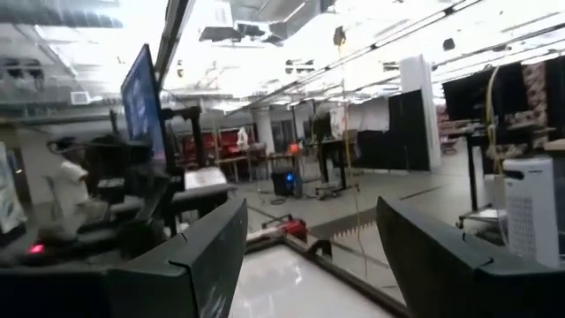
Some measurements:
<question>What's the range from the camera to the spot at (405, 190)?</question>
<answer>510.5 centimetres.</answer>
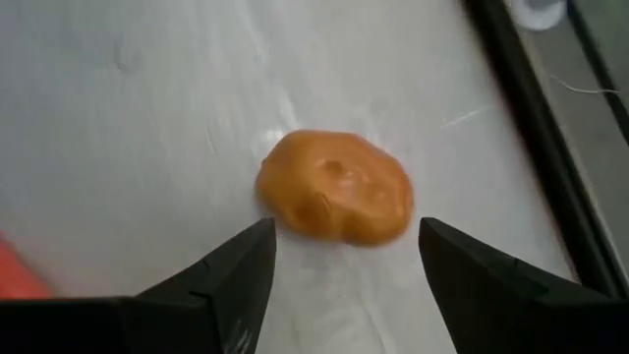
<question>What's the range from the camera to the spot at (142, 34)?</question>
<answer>22.5 centimetres.</answer>
